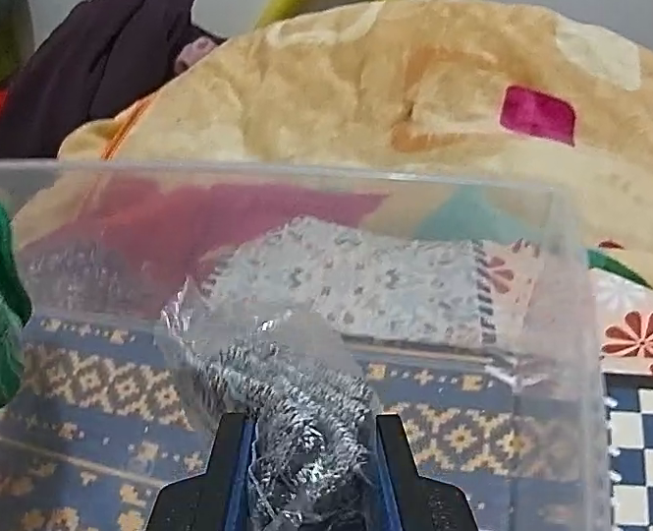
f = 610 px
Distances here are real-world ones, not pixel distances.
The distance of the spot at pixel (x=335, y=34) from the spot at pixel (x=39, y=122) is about 40.9 cm.
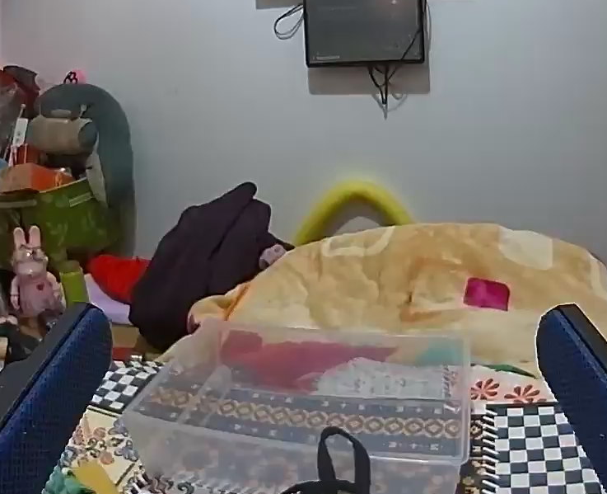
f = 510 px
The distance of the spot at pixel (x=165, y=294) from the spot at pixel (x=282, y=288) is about 25.6 cm.
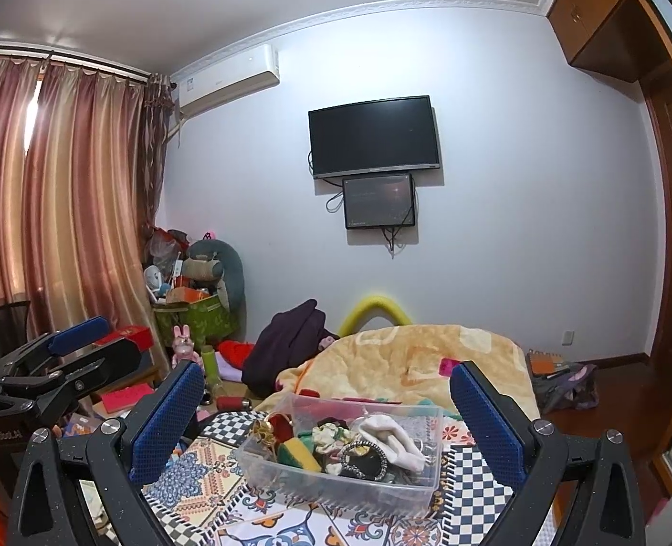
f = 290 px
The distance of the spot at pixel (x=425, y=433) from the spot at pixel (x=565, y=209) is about 164.9 cm.
